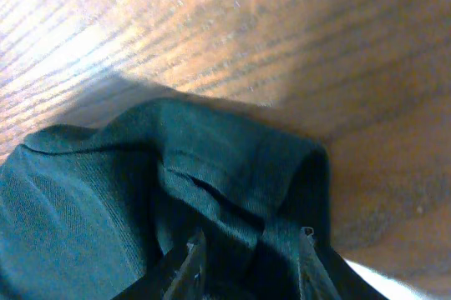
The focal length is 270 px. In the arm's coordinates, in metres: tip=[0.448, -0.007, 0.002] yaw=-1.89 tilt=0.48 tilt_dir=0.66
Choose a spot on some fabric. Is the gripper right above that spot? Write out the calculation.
Fabric: at (104, 194)
Going straight down, the gripper lands at: (254, 243)
Error right in the picture ≈ -0.053 m
Error up in the picture ≈ 0.016 m
Picture right, in the arm's axes = (cos(yaw), sin(yaw)) = (cos(-1.89), sin(-1.89)) = (-0.314, -0.949)
Picture up, in the arm's axes = (-sin(yaw), cos(yaw)) = (0.949, -0.314)
Move = error right × picture right + error up × picture up = -0.053 × (-0.314, -0.949) + 0.016 × (0.949, -0.314) = (0.032, 0.045) m
New position = tip + move = (0.448, -0.007) + (0.032, 0.045) = (0.480, 0.038) m
Length of the move = √(0.032² + 0.045²) = 0.055 m
Lined up (within 0.02 m)? 0.055 ≥ 0.02, so no
